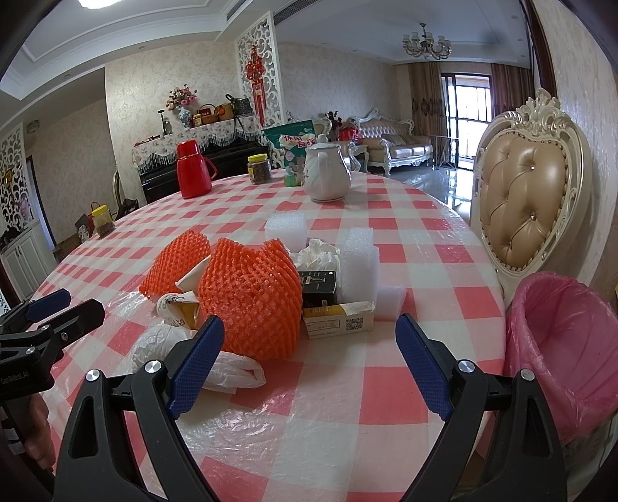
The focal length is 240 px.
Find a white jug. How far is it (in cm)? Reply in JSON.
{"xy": [327, 180], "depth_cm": 54.4}
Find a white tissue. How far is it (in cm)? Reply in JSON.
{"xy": [232, 372], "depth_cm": 17.2}
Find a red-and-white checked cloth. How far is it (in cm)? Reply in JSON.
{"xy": [340, 424], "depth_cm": 14.9}
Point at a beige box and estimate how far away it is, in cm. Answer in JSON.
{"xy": [346, 317], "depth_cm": 21.6}
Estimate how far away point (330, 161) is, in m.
0.530
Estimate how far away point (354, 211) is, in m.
0.519
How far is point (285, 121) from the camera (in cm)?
230.6
